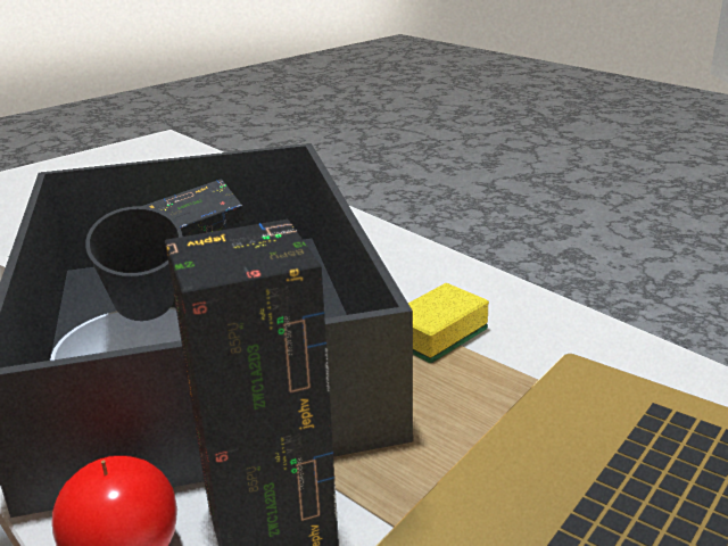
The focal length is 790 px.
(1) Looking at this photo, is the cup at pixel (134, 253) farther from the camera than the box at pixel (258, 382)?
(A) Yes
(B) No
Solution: (A) Yes
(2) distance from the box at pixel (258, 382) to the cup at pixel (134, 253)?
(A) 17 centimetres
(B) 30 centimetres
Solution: (B) 30 centimetres
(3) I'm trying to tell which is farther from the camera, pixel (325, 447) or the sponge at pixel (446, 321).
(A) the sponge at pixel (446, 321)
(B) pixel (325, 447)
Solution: (A) the sponge at pixel (446, 321)
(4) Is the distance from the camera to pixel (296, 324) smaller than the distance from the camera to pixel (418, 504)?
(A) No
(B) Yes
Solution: (B) Yes
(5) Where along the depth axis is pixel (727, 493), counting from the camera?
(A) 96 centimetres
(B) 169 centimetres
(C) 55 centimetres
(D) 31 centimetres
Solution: (C) 55 centimetres
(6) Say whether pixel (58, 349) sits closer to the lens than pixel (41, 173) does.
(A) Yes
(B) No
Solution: (A) Yes
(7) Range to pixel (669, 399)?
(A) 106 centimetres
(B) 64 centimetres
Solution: (B) 64 centimetres
